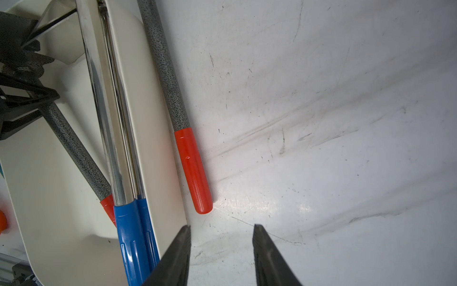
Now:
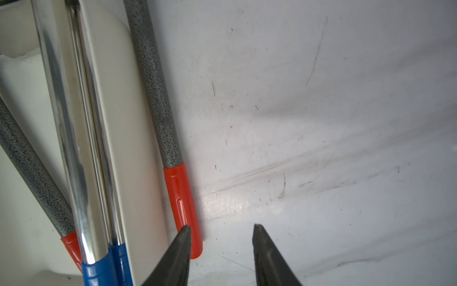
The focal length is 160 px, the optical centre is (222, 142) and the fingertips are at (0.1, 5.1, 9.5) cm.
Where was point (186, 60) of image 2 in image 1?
[187, 40]
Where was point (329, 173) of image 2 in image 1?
[327, 123]
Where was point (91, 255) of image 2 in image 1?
[120, 200]
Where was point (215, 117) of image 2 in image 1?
[215, 85]
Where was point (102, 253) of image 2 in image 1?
[128, 200]
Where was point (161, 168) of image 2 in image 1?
[173, 135]
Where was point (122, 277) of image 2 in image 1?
[146, 226]
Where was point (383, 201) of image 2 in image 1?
[392, 146]
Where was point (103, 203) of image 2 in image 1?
[128, 162]
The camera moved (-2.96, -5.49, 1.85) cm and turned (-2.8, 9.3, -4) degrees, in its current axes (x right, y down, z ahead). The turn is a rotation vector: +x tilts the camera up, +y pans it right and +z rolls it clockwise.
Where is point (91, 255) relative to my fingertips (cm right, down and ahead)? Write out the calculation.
Same point in image 1: (120, 200)
Lens distortion: small
With the camera's turn undone = (120, 200) rotated by (2.8, -9.3, 4) degrees = (77, 189)
Shift in y = 189 - 255 = -66 px
Pixels from centre = 189 - 142 = 47 px
Depth = (focal length * move down - pixels from centre * move ahead) / shift = (160 * (-5.49) - 47 * 1.85) / (-66) = (-878.4 - 86.95) / (-66) = -965.35 / (-66) = 14.6 cm
Right of the camera ~ -12.0 cm
Down from the camera ~ 9.6 cm
From the fingertips = (right, down, depth) - fingertips = (-12.0, 9.6, 14.6) - (0.1, 5.1, 9.5) = (-12.1, 4.5, 5.1) cm
Would closing now pinch that exact spot? no
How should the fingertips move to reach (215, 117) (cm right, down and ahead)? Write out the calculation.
Same point in image 1: (215, 85)
Lens distortion: small
With the camera's turn undone = (215, 85) rotated by (2.8, -9.3, 4) degrees = (193, 74)
Shift in y = 74 - 117 = -43 px
Pixels from centre = 74 - 142 = -68 px
Depth = (focal length * move down - pixels from centre * move ahead) / shift = (160 * (-5.49) - (-68) * 1.85) / (-43) = (-878.4 - (-125.8)) / (-43) = -752.6 / (-43) = 17.5 cm
Right of the camera = (x - centre x) * depth / focal length = (215 - 222) * 17.5 / 160 = -0.8 cm
Down from the camera = (y - centre y) * depth / focal length = (117 - 142) * 17.5 / 160 = -2.7 cm
From the fingertips = (right, down, depth) - fingertips = (-0.8, -2.7, 17.5) - (0.1, 5.1, 9.5) = (-0.9, -7.8, 8.0) cm
Would closing now pinch that exact spot? no
